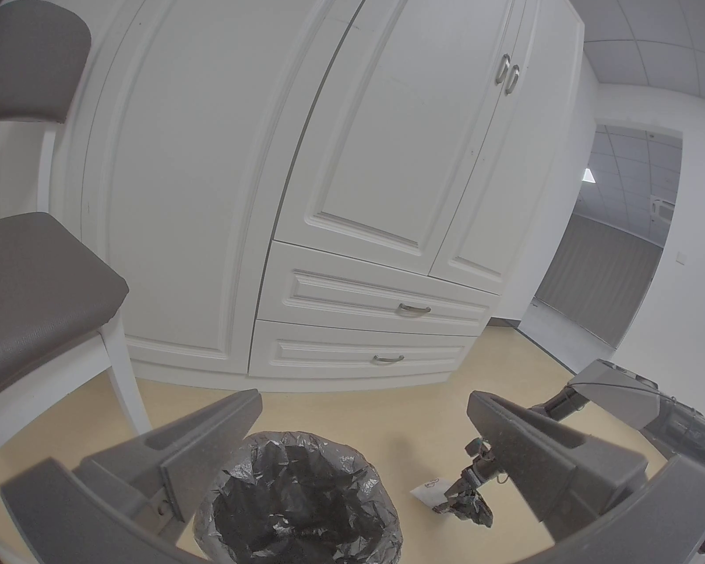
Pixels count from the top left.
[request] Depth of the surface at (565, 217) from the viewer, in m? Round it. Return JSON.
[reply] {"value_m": 1.55}
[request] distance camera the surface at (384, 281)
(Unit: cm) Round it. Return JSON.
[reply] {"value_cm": 54}
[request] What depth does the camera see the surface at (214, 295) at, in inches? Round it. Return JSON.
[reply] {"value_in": 17}
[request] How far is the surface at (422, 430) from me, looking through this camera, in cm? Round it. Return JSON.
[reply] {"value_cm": 63}
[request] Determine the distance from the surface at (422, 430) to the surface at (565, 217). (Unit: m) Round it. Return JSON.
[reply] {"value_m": 2.25}
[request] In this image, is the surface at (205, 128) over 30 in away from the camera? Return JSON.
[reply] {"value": false}
